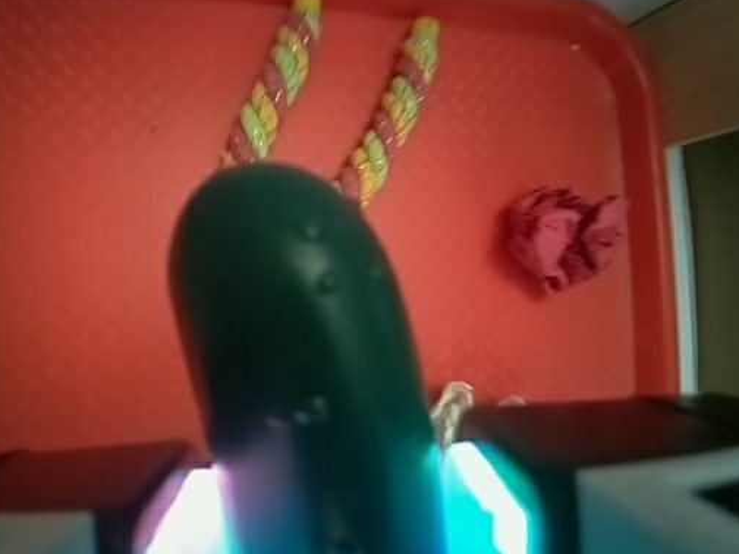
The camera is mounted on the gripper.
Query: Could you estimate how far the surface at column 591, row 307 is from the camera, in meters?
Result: Looks like 0.251 m.
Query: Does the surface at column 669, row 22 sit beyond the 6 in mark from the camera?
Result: yes
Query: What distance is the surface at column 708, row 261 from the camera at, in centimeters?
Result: Looks like 28.1 cm.
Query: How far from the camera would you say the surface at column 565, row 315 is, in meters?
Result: Roughly 0.245 m from the viewpoint.
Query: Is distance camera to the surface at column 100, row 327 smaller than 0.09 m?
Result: no
